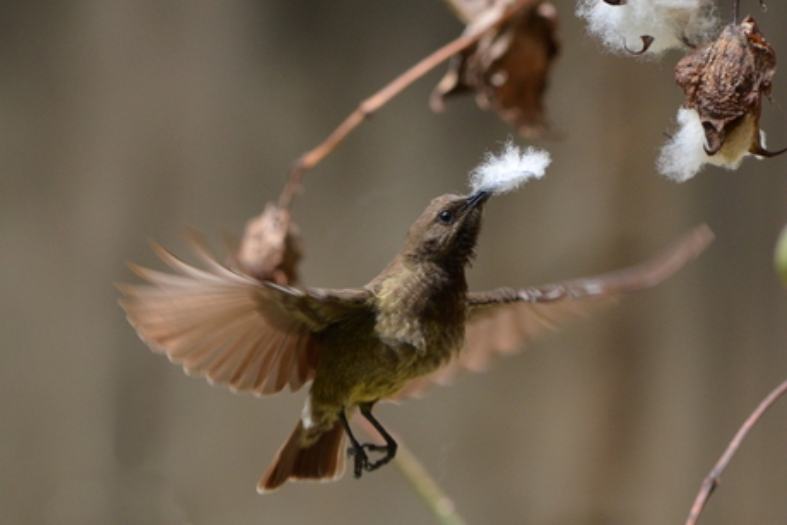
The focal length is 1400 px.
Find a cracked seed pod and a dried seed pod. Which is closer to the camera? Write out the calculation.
Cracked seed pod: at (729, 88), depth ≈ 22.9 cm
Dried seed pod: at (269, 248), depth ≈ 32.9 cm
Comparison: 22.9 < 32.9
Answer: cracked seed pod
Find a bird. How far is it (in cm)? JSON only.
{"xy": [365, 324], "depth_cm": 28.8}
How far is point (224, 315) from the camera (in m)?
0.280
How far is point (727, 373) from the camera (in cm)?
42.5
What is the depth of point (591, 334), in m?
0.438
